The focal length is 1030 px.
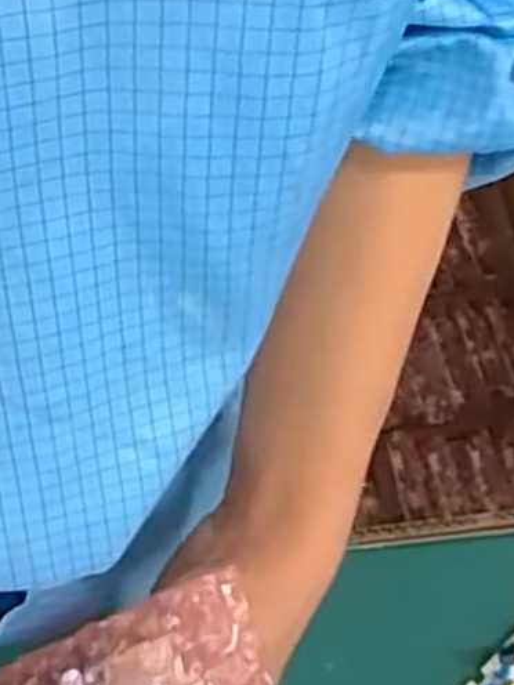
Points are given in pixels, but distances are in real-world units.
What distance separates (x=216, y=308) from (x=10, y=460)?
0.066m

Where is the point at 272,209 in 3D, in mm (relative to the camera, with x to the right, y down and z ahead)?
(3, -30, 235)

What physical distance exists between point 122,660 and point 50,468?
83mm

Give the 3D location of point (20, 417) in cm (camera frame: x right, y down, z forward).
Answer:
(-6.0, 1.9, 25.6)

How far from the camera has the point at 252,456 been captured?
37.8cm

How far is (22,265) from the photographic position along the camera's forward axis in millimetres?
234

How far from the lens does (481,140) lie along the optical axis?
32.8 centimetres

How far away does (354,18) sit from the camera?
20.3 cm

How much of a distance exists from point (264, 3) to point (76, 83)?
0.137ft

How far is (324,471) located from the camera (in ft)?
1.207

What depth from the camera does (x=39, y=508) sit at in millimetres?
271

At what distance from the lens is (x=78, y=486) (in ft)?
0.895

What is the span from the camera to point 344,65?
0.691ft

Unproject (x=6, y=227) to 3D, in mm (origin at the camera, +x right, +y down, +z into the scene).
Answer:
(-56, -26, 226)

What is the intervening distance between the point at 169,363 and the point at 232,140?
2.84 inches

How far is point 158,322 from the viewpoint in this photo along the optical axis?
0.261 meters

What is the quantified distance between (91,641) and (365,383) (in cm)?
12.8

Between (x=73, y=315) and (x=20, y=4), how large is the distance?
0.080 m
